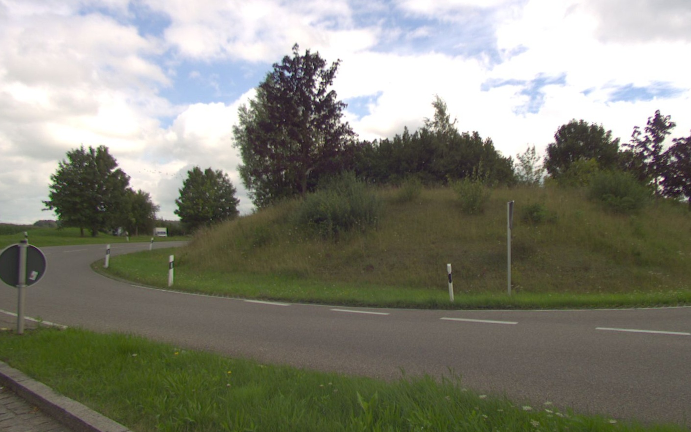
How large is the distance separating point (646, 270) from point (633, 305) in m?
6.52

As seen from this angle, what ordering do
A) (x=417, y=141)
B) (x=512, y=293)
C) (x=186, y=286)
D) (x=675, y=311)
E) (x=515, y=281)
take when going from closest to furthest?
(x=675, y=311)
(x=512, y=293)
(x=515, y=281)
(x=186, y=286)
(x=417, y=141)

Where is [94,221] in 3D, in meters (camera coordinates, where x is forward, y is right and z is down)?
(57.34, -28.97, 0.67)

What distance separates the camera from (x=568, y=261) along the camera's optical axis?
17572mm

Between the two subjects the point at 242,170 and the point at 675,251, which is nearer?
the point at 675,251

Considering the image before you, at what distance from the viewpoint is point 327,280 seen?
57.6 ft

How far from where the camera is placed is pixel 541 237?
1889 centimetres

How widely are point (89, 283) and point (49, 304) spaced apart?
6420 mm

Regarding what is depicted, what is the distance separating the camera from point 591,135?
44.3 meters

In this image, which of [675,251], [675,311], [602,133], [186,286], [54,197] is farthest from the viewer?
[54,197]

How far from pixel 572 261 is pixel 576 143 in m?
30.9

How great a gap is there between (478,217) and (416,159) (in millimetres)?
12008

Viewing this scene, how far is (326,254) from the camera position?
1935cm

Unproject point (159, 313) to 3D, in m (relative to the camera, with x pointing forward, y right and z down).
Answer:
(10.36, -3.92, 2.01)

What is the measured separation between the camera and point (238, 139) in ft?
111

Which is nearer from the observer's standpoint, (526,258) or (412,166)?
(526,258)

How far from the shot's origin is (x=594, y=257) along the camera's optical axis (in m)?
18.0

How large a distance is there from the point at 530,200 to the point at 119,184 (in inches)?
2028

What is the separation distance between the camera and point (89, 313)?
33.6 feet

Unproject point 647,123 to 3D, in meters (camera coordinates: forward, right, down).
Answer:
(29.56, 18.56, -5.50)

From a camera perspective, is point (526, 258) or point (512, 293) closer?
point (512, 293)

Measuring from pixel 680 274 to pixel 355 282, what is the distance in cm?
1221

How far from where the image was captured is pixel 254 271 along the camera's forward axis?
19702mm
